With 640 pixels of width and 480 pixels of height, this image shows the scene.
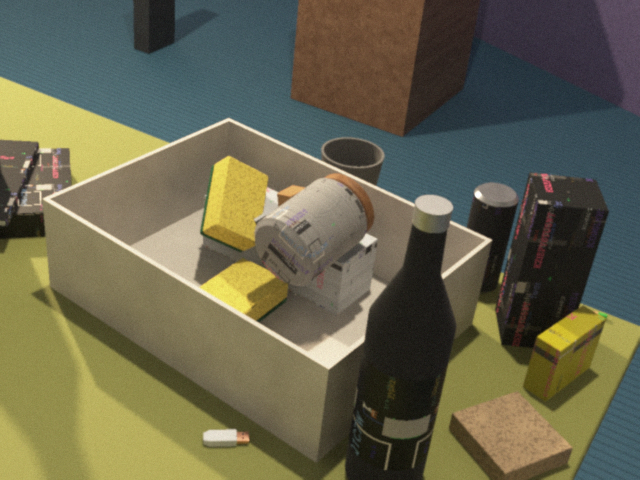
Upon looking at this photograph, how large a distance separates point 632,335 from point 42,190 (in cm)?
75.7

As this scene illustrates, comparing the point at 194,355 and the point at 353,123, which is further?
the point at 353,123

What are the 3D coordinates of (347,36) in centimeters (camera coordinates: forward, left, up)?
(335.0, -9.9, 73.6)

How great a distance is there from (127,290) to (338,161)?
14.66 inches

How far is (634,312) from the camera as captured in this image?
2639mm

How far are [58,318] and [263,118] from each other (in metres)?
2.467

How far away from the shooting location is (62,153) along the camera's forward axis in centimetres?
127.5

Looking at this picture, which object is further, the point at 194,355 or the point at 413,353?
the point at 194,355

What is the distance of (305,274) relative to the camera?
98.4 cm

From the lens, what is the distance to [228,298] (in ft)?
3.415

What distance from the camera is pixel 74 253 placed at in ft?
3.353

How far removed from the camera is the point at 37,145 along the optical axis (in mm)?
1269

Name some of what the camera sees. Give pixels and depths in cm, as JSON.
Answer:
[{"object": "sponge", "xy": [233, 204], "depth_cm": 108.9}, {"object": "can", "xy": [493, 225], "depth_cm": 109.3}]

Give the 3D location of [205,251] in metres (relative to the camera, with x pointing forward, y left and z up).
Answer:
(1.169, 0.144, -0.015)

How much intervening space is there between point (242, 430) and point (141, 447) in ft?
0.328

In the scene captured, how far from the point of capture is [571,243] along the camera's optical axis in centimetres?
99.2

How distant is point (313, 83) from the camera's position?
3518mm

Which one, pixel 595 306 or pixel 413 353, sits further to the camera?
pixel 595 306
